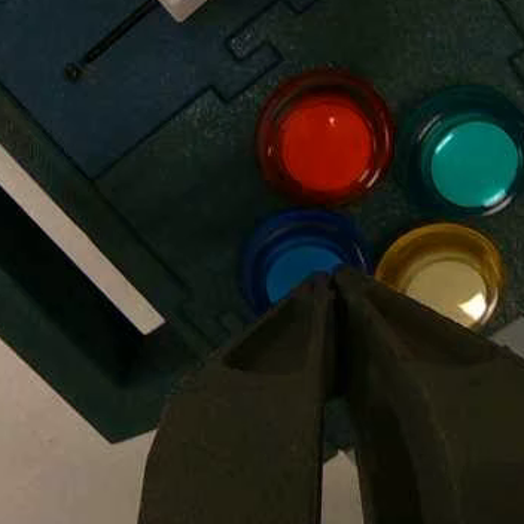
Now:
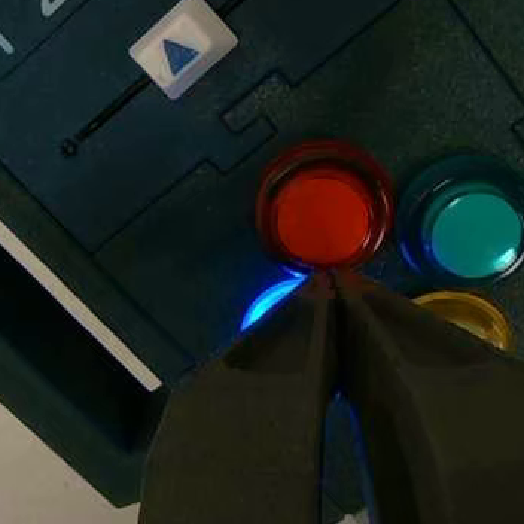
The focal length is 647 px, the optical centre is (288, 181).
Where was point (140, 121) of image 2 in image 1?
[145, 46]
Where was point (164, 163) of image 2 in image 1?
[168, 89]
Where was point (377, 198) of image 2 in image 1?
[378, 128]
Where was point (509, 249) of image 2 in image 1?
[506, 181]
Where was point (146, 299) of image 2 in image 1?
[146, 229]
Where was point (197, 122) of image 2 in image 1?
[202, 48]
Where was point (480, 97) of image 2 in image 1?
[480, 29]
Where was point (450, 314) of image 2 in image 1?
[446, 246]
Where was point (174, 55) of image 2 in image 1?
out of view
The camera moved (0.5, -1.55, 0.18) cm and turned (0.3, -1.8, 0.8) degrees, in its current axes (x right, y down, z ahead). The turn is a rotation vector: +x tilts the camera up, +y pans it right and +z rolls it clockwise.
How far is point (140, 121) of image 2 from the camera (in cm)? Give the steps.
Match in image 1: (145, 46)
Lens distortion: small
With the camera's turn undone = (145, 46) rotated by (-0.3, 1.8, -0.8) degrees = (164, 52)
Shift in y = 52 - 121 = -69 px
Pixels from centre = 52 - 181 = -129 px
Depth = (focal length * move down - pixels from centre * move ahead) / shift = (647 * (-1.55) - (-129) * 0.18) / (-69) = (-1002.85 - (-23.22)) / (-69) = -979.63 / (-69) = 14.2 cm
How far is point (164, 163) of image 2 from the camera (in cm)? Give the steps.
Match in image 1: (168, 89)
Lens distortion: small
With the camera's turn undone = (168, 89) rotated by (-0.3, 1.8, -0.8) degrees = (188, 94)
Shift in y = 94 - 163 = -69 px
Pixels from centre = 94 - 181 = -87 px
Depth = (focal length * move down - pixels from centre * move ahead) / shift = (647 * (-1.55) - (-87) * 0.18) / (-69) = (-1002.85 - (-15.66)) / (-69) = -987.19 / (-69) = 14.3 cm
